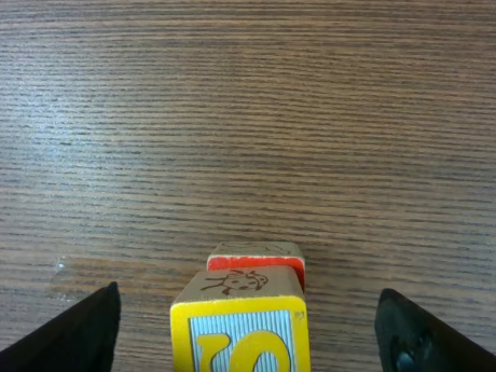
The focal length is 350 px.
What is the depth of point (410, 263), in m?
0.13
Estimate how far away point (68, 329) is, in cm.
6.9
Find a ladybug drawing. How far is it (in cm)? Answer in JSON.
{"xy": [240, 280], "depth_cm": 8.9}
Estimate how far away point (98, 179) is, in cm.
14.1
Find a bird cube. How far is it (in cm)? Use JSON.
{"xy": [237, 311], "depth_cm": 7.6}
